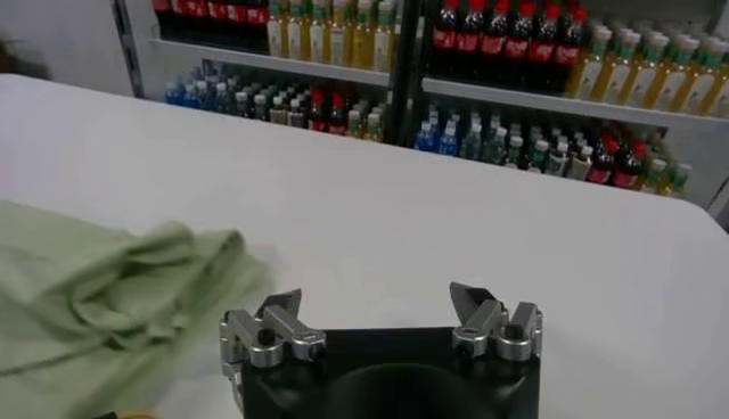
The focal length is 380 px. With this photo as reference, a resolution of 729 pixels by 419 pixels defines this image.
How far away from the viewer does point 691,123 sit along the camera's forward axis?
42.05 inches

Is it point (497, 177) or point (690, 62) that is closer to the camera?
point (497, 177)

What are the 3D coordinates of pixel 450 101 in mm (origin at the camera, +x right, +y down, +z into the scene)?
(312, -428, 1439)

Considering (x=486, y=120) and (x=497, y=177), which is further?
(x=486, y=120)

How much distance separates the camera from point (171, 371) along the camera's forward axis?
0.876 ft

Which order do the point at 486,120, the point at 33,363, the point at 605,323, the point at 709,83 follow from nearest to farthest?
1. the point at 33,363
2. the point at 605,323
3. the point at 709,83
4. the point at 486,120

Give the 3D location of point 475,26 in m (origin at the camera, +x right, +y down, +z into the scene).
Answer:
(0.318, -0.558, 1.119)

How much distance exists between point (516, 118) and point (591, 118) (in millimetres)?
254

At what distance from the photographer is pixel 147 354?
266 millimetres

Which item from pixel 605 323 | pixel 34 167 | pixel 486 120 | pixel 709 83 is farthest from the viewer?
pixel 486 120

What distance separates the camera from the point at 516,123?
135.6cm

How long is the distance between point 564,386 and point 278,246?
0.27 metres

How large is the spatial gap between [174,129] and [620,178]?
1.26 m

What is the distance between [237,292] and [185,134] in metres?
0.34

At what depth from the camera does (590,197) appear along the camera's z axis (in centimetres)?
49.8

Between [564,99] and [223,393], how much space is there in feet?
3.91

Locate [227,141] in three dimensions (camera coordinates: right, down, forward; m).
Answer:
(-0.205, -0.105, 0.546)

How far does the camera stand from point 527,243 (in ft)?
1.36

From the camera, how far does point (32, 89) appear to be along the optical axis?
2.108 feet

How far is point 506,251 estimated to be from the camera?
40.1 cm

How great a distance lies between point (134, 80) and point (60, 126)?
38.41 inches

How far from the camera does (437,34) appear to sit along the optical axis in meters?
1.13

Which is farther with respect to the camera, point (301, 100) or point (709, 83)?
point (301, 100)
